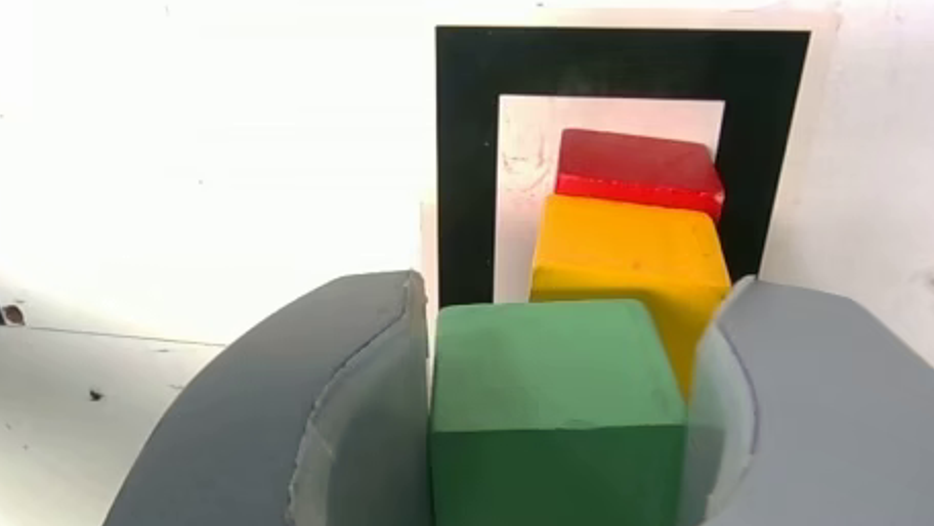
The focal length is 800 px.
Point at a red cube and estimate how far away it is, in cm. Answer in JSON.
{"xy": [601, 166], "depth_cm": 20.3}
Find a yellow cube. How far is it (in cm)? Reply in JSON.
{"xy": [652, 254], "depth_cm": 17.1}
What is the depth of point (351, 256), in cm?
26.2
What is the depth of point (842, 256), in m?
0.232
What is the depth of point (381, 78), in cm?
23.0
